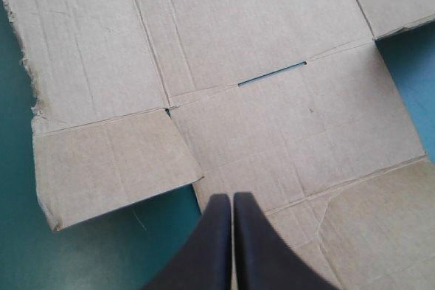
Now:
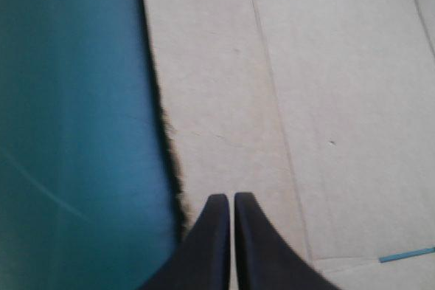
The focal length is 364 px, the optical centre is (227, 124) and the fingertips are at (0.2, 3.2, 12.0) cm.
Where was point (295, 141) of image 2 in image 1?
[146, 3]
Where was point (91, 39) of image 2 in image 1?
out of view
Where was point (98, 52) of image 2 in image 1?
out of view
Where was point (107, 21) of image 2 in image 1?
out of view
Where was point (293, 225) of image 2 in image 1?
[148, 73]
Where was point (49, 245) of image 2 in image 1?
out of view
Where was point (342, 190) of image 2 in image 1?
[196, 33]
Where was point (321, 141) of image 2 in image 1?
out of view
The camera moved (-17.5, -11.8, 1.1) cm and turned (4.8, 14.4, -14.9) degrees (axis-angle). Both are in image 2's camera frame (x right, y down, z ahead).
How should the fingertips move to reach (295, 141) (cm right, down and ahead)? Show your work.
Same point in image 1: (146, 3)
Lens distortion: small
Corrected for the turn = (146, 3) rotated by (-4.8, -14.4, 14.9) degrees = (80, -2)
Parallax in x = 80 - 295 = -215 px
Pixels from centre = 80 - 227 = -147 px
Depth = (focal length * move right - pixels from centre * move ahead) / parallax = (364 * (-17.5) - (-147) * 1.1) / (-215) = (-6370 - (-161.7)) / (-215) = -6208.3 / (-215) = 28.9 cm
Right of the camera = (x - centre x) * depth / focal length = (295 - 227) * 28.9 / 364 = 5.4 cm
Down from the camera = (y - centre y) * depth / focal length = (141 - 124) * 28.9 / 364 = 1.3 cm
From the fingertips = (right, down, depth) - fingertips = (5.4, 1.3, 28.9) - (0.2, 3.2, 12.0) = (5.2, -1.9, 16.9) cm
Is that point where the fingertips would close? no
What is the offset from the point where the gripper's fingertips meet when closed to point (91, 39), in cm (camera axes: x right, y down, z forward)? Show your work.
Same point in image 1: out of view, so can't triangulate
Depth ≈ 26.2 cm
Right of the camera = (x - centre x) * depth / focal length = (91 - 227) * 26.2 / 364 = -9.8 cm
Down from the camera = (y - centre y) * depth / focal length = (39 - 124) * 26.2 / 364 = -6.1 cm
From the fingertips = (right, down, depth) - fingertips = (-9.8, -6.1, 26.2) - (0.2, 3.2, 12.0) = (-10.0, -9.3, 14.2) cm
Is that point where the fingertips would close? no
